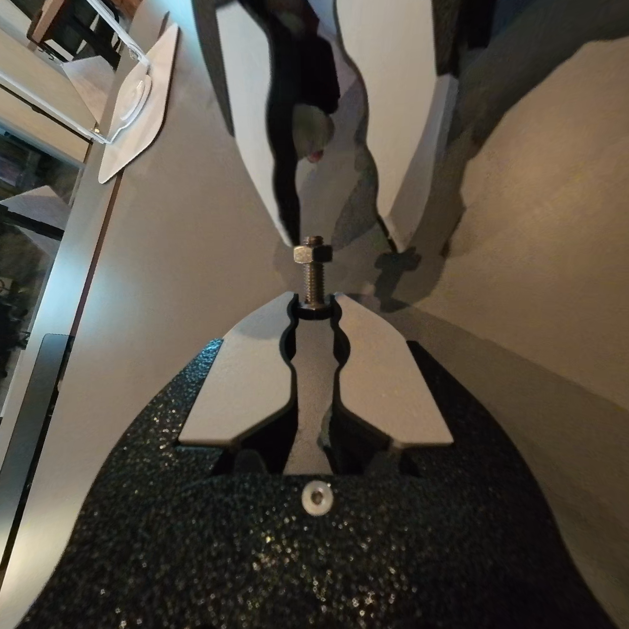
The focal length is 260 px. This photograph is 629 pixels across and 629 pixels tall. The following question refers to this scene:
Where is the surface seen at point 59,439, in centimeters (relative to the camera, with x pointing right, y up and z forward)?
(-27.2, -13.3, 28.2)

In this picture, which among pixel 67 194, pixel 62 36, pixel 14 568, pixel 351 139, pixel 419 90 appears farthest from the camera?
pixel 67 194

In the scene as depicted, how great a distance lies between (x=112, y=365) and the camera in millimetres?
262

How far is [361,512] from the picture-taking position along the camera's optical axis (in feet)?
0.157

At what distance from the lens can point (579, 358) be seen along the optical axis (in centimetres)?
9.3

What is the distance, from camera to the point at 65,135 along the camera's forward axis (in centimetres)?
296.1

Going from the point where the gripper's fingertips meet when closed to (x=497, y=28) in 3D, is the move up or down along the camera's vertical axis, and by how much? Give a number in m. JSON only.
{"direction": "up", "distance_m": 0.140}

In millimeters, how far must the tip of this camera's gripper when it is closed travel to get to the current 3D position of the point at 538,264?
98

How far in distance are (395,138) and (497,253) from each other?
0.220 ft

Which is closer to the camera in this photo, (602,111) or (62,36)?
(602,111)

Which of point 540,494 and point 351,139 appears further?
point 351,139

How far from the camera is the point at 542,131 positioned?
0.116 m

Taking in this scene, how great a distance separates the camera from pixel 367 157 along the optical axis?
0.161m

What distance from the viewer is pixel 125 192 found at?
35.1cm

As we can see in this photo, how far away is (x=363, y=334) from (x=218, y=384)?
0.172 ft

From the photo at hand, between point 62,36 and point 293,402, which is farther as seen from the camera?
point 62,36

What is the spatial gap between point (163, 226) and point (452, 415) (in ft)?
1.003

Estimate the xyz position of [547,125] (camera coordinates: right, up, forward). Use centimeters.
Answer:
(10.2, 8.2, 11.5)

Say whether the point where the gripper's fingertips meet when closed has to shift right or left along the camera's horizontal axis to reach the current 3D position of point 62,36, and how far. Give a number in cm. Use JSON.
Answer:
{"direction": "left", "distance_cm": 202.1}

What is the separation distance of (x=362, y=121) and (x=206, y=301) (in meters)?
0.168

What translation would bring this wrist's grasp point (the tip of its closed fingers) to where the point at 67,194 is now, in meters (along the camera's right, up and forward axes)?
(-2.958, 1.428, 3.023)

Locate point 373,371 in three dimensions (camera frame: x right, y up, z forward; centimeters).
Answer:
(1.9, -1.8, 8.3)

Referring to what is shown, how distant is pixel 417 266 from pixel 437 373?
0.065 meters

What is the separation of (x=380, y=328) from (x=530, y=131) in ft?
0.376

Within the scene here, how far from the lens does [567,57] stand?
0.117 m

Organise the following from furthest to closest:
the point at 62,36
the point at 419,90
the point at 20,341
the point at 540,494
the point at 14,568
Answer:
the point at 62,36, the point at 20,341, the point at 14,568, the point at 419,90, the point at 540,494

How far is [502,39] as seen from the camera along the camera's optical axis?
0.135 metres
